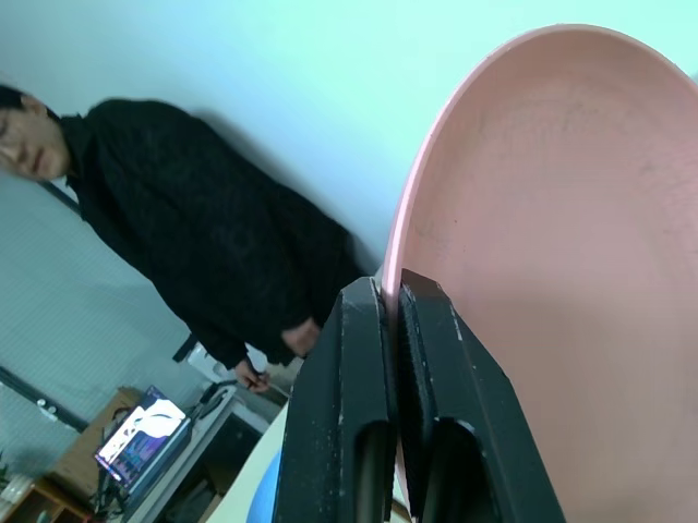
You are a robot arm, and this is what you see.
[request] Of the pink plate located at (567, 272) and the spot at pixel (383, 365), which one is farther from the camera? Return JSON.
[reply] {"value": "pink plate located at (567, 272)"}
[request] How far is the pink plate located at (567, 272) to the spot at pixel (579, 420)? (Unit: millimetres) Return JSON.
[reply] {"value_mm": 46}
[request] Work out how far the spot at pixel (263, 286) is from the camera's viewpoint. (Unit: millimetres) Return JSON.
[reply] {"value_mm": 1008}
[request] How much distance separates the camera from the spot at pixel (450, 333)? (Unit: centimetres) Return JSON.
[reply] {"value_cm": 7.1}
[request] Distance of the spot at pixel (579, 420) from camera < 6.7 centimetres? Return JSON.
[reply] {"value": false}
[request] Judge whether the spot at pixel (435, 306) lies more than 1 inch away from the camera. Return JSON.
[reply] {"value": true}
